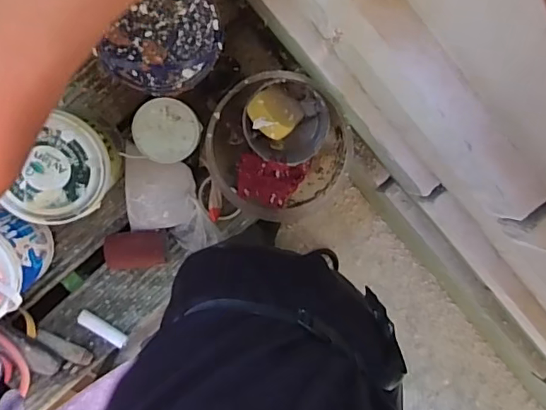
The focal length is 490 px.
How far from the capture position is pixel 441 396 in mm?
1589

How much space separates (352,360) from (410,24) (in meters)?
0.34

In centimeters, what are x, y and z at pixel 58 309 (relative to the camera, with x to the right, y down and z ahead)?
(-41.6, 20.5, 98.7)

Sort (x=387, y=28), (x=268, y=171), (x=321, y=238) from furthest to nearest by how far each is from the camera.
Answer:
(x=321, y=238)
(x=268, y=171)
(x=387, y=28)

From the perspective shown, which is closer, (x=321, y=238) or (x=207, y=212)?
(x=207, y=212)

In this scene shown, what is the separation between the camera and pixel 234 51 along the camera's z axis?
0.95 m

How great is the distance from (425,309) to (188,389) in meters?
1.40

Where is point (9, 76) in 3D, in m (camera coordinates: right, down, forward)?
(-0.122, -0.060, 0.236)

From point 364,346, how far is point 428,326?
1.12 metres

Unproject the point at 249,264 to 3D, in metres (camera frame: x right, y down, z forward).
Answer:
(-0.027, 0.069, 0.573)

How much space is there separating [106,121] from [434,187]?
0.60 meters

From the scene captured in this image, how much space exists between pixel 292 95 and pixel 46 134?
1.331 ft

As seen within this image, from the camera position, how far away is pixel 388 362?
55.8 cm

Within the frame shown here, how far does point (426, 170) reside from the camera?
2.430 ft

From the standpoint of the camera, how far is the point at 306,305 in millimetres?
526

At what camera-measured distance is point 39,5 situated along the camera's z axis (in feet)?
0.71

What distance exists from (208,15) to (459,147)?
1.095 feet

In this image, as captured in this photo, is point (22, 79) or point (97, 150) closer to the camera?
point (22, 79)

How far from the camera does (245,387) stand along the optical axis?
323mm

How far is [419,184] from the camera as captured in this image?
75.2 cm

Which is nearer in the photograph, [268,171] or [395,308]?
[268,171]

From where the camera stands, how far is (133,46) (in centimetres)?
59.1

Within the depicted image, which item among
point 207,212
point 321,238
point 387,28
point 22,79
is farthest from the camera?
point 321,238
